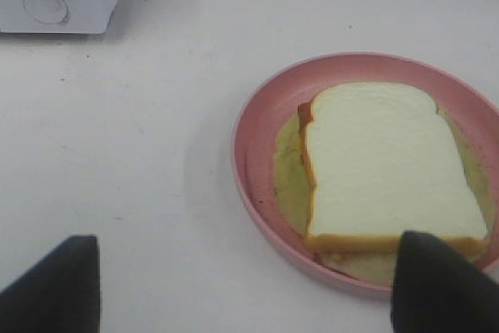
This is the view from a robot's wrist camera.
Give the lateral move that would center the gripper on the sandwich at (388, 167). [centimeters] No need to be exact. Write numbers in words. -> Right: ten centimetres.
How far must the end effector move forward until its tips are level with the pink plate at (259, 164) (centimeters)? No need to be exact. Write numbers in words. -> Thirty centimetres.
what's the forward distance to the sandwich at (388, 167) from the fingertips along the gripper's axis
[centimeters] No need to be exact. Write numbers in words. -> Twenty-four centimetres.
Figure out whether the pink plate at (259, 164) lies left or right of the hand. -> Right.
